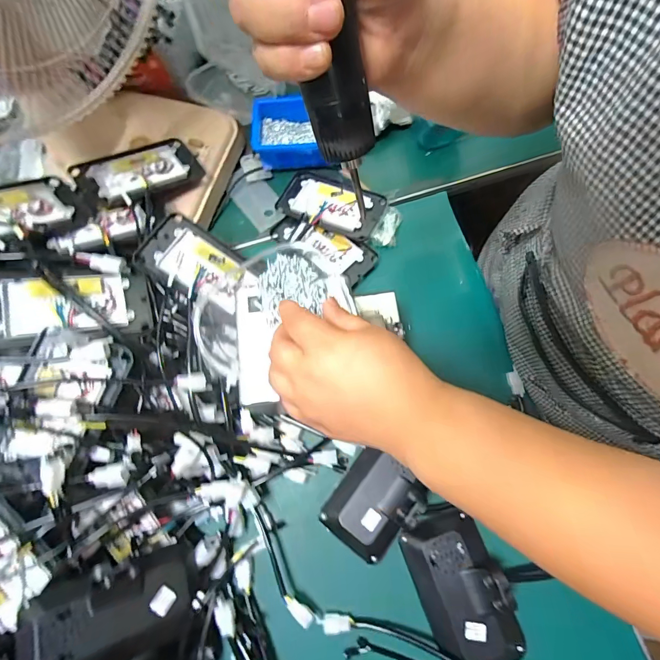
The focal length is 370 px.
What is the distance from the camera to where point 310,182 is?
0.587m

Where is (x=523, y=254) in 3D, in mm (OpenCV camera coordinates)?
(192, -74, 362)

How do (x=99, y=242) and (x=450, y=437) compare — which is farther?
(x=99, y=242)

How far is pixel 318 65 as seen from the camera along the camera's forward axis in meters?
0.167

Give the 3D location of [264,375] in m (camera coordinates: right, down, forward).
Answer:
(-0.063, 0.045, 0.361)

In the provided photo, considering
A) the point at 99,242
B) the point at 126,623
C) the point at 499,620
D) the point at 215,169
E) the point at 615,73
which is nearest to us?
the point at 615,73

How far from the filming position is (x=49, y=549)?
0.382 m

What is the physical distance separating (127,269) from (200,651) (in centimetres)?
43.0

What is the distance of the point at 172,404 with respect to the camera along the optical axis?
45.1 cm

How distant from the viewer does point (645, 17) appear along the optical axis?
0.169m

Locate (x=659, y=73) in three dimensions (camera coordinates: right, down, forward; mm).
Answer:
(152, -118, 168)

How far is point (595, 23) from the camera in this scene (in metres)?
0.181

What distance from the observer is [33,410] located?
1.179 ft

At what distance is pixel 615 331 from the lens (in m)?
0.249

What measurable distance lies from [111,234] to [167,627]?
0.448 meters

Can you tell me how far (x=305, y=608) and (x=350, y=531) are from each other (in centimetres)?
9.5

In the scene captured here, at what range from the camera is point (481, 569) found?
39.8cm

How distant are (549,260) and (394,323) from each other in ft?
0.572

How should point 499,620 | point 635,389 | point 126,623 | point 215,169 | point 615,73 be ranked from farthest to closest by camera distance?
1. point 215,169
2. point 499,620
3. point 126,623
4. point 635,389
5. point 615,73

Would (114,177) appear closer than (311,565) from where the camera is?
No

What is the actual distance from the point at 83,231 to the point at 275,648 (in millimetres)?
537

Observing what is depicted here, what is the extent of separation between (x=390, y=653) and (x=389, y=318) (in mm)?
379

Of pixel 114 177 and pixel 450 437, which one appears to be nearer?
pixel 450 437
